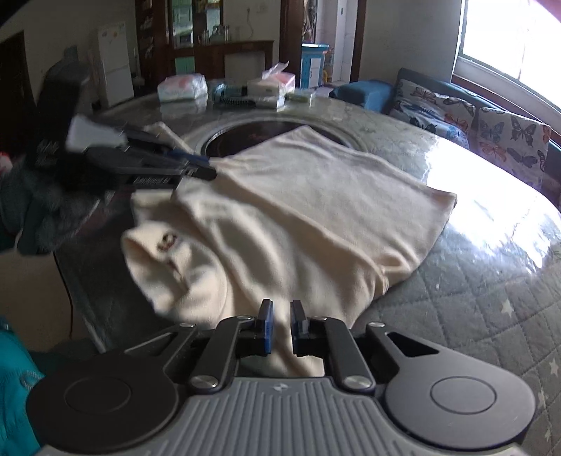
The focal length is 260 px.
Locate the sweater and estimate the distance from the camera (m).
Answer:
(309, 210), 0.268 m

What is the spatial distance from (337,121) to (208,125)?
0.851 ft

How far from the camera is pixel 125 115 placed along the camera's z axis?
556 mm

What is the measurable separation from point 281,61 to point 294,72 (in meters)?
0.193

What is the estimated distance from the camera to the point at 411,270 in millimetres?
208

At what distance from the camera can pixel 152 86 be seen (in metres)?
3.418

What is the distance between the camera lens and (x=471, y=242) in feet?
0.822

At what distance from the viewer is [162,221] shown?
0.788ft

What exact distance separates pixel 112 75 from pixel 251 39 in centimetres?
241.1

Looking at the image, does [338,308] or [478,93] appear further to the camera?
[478,93]

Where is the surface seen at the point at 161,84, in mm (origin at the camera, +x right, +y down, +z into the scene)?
(-342, -452, 584)

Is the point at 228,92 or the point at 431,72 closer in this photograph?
the point at 228,92

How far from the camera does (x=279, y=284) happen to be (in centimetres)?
20.1

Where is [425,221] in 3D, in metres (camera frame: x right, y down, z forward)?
(0.163, -0.024, 0.261)

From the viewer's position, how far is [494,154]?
1.229 meters

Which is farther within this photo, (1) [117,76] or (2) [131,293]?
(1) [117,76]

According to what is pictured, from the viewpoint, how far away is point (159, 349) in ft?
0.238

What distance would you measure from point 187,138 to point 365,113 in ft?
1.370
